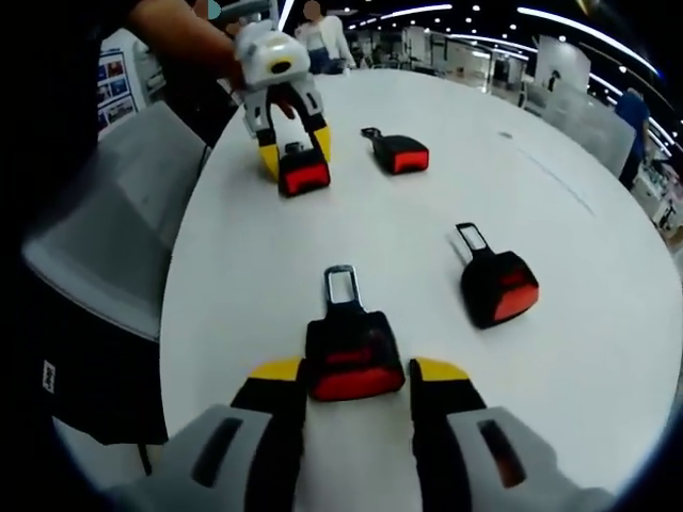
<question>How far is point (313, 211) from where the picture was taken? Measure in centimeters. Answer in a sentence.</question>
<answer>Point (313, 211) has a depth from the camera of 21.3 cm.</answer>
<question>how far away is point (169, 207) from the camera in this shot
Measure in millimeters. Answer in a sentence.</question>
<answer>The distance between the lens and point (169, 207) is 308 mm.</answer>
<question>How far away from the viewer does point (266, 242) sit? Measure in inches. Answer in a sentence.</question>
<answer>The depth of point (266, 242) is 7.6 in.</answer>
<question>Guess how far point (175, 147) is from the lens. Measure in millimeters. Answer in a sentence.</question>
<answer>Point (175, 147) is at a depth of 305 mm.</answer>
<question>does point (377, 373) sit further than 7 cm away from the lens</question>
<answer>yep</answer>
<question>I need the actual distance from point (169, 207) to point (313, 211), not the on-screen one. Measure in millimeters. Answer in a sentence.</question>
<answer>As the crow flies, point (169, 207) to point (313, 211) is 317 mm.</answer>
